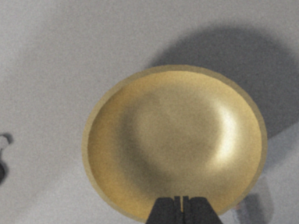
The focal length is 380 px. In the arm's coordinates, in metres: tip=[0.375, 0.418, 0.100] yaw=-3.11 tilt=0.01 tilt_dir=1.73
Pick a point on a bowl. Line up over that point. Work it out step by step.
Bowl: at (173, 140)
Spot straight below the gripper: (171, 121)
Offset right in the image ≈ 0.002 m
Offset up in the image ≈ -0.012 m
Image right, in the arm's axes = (cos(yaw), sin(yaw)) = (cos(-3.11), sin(-3.11)) = (-1.000, -0.032)
Image up, in the arm's axes = (-sin(yaw), cos(yaw)) = (0.032, -1.000)
Move = offset right · image right + offset up · image up = 0.002 · (-1.000, -0.032) + (-0.012) · (0.032, -1.000) = (-0.002, 0.012) m
Target = tip + move = (0.375, 0.418) + (-0.002, 0.012) = (0.373, 0.430) m
Distance to move = √((-0.002)² + 0.012²) = 0.012 m
Lined up before moving (within 0.02 m)? 0.012 < 0.02, so yes
